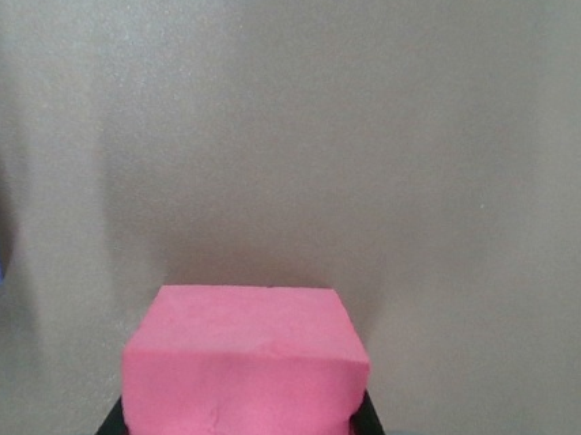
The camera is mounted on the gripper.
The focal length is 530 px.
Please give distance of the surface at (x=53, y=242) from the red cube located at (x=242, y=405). 9.2 cm.
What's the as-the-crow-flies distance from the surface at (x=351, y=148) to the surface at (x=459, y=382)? 9.5 cm.
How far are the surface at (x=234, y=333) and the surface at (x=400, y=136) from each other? 9.1 cm.
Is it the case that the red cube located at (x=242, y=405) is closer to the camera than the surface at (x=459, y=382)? Yep.
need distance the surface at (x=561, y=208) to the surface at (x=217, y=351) 13.6 cm.
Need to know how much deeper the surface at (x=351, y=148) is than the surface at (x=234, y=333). 4.8 cm.
